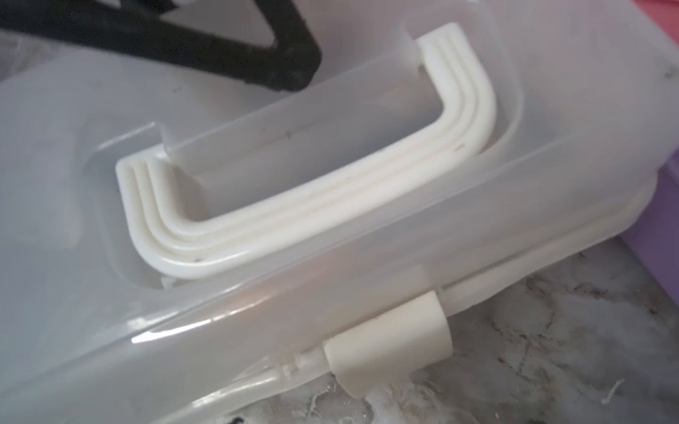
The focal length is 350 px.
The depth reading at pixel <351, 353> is 12.7 cm.
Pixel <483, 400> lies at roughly 18.0 cm from the camera.
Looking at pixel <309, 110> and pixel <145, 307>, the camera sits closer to pixel <145, 307>.
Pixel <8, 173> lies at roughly 14.3 cm from the camera.
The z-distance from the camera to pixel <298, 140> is 13.4 cm.
